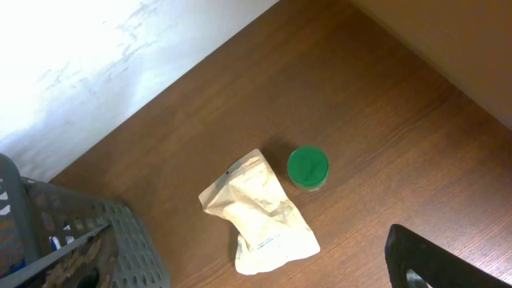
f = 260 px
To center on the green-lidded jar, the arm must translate right.
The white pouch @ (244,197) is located 38 centimetres from the end effector's fingertips.
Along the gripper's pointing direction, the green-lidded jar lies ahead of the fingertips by 29 centimetres.
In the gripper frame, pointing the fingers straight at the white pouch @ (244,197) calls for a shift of 2 centimetres to the left and 21 centimetres down.
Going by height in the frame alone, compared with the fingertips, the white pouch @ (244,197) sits higher.
